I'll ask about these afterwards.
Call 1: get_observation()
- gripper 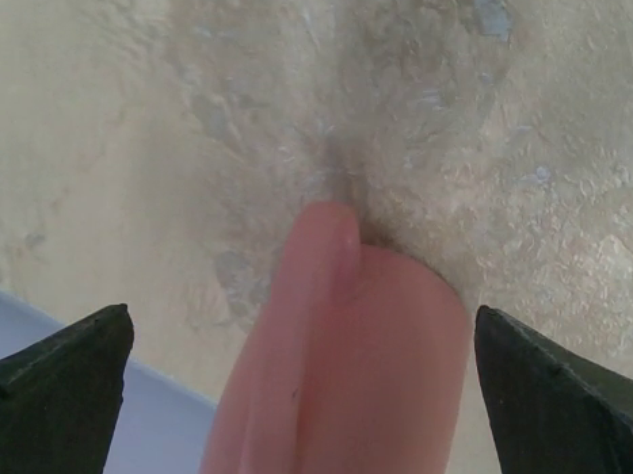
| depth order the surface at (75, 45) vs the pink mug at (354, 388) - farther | the surface at (75, 45) |
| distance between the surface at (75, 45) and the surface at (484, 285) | 0.166 metres |
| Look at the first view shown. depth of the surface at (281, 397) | 0.156 metres |
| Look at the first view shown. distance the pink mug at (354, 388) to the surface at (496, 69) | 0.099 metres |
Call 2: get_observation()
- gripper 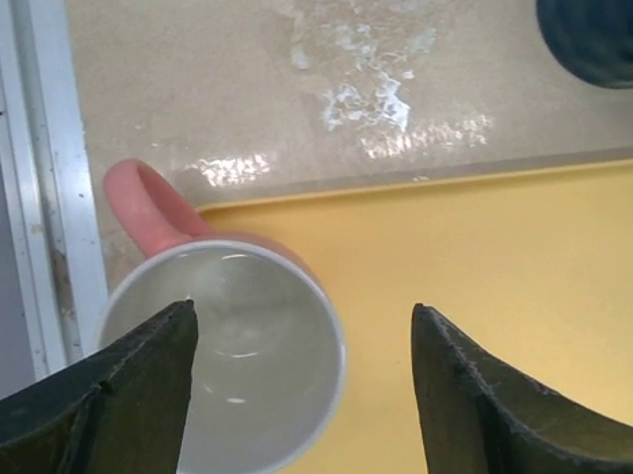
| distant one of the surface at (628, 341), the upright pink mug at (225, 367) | the surface at (628, 341) |
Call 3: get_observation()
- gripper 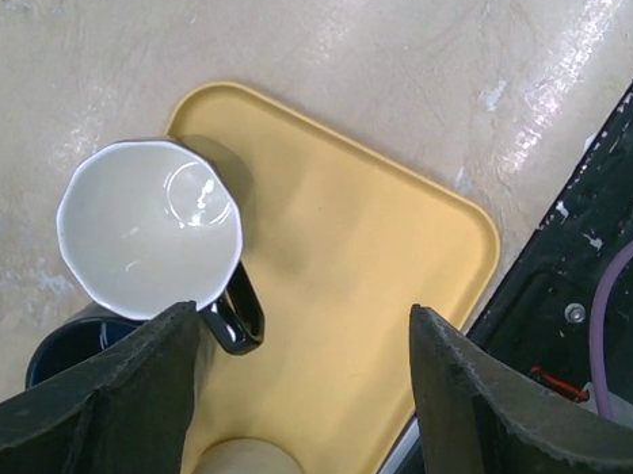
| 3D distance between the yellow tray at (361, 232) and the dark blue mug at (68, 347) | 0.182 metres |
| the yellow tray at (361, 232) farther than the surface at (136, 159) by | 0.114 metres |
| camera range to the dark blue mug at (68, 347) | 0.320 metres |
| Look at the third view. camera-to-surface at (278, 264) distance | 0.379 metres |
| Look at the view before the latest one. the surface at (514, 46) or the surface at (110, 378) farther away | the surface at (514, 46) |
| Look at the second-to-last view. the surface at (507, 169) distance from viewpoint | 0.296 metres |
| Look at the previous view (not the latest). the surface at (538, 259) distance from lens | 0.299 metres |
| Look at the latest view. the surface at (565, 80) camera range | 0.348 metres |
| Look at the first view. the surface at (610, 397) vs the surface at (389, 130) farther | the surface at (389, 130) |
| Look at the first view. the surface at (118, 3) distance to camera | 0.183 metres |
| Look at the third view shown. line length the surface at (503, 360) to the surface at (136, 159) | 0.261 metres |
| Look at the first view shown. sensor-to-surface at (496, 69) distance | 0.159 metres |
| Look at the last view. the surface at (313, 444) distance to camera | 0.405 metres |
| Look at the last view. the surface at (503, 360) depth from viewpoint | 0.378 metres |
